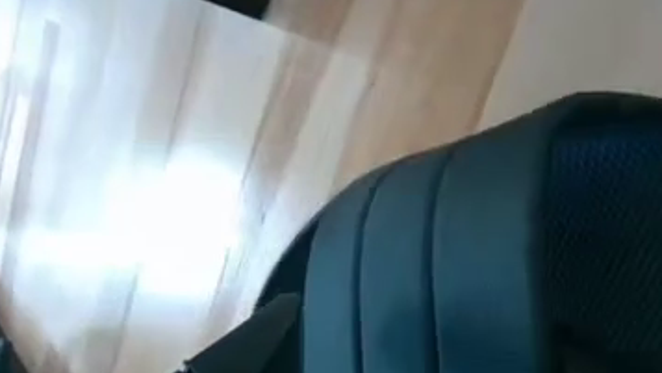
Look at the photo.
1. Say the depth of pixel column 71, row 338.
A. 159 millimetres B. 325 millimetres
B
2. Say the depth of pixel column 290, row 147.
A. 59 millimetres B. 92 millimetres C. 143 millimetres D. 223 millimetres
D
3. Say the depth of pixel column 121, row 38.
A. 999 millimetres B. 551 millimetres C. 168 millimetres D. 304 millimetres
D
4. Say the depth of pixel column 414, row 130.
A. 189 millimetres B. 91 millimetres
A
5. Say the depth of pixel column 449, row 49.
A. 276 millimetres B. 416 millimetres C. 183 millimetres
C
